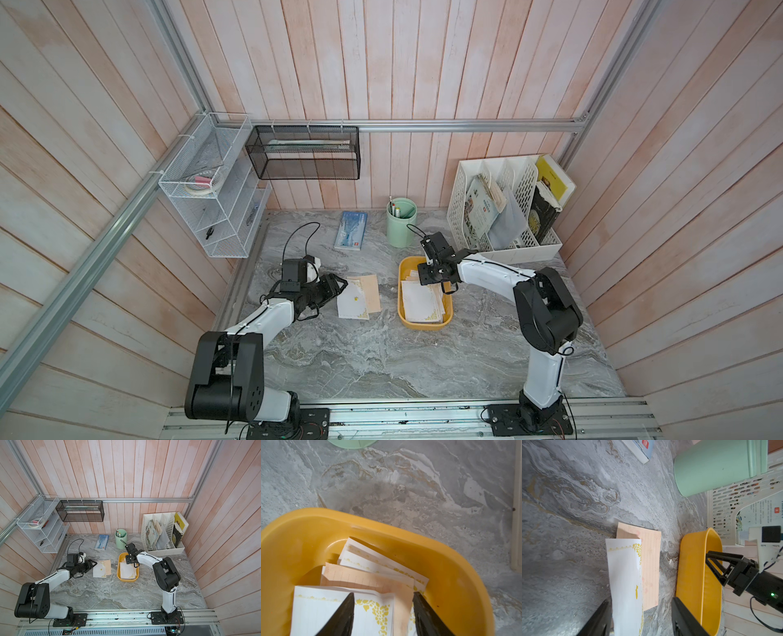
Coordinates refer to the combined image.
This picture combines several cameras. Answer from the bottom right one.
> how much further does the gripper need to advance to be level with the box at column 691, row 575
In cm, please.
11.9 centimetres.
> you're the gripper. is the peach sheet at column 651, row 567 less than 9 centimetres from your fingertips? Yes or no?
No.
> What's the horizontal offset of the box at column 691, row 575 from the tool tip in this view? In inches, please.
Right 4.3 inches.
